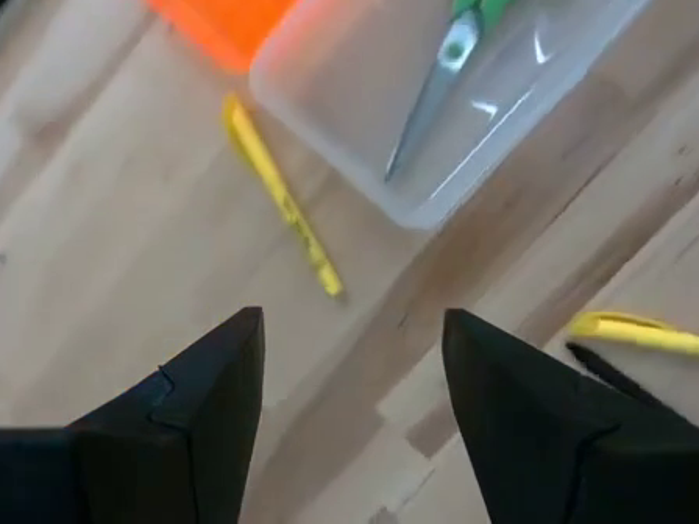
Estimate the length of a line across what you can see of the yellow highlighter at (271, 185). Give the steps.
Physical size ≈ 13.8 cm
Opposite edges: (225, 102), (334, 296)
Size in pixels = √((334 − 225)² + (296 − 102)²) = 223 px
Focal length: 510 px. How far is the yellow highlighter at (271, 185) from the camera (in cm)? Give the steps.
Distance = focal length × physical size ÷ size in pixels = 510 × 13.8 ÷ 223 = 31.6 cm
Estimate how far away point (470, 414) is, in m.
0.092
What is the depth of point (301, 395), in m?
0.310
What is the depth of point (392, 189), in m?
0.299
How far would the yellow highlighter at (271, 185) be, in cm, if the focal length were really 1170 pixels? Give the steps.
Distance = focal length × physical size ÷ size in pixels = 1170 × 13.8 ÷ 223 = 72.4 cm
